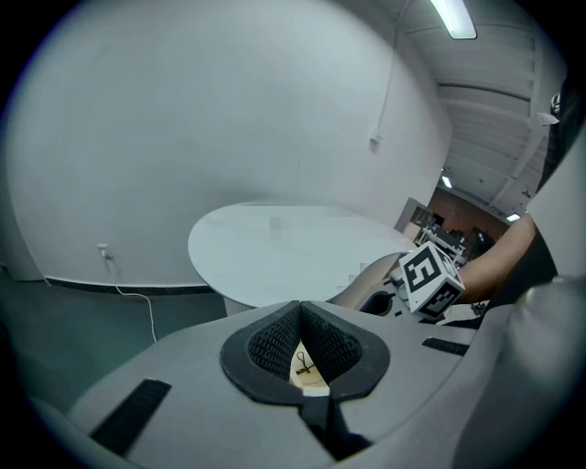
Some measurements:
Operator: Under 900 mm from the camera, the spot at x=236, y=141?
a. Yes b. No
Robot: a.
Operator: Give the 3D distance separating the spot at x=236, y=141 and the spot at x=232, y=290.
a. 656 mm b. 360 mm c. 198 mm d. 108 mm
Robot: a.
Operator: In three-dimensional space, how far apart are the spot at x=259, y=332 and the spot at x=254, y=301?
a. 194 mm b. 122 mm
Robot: a.
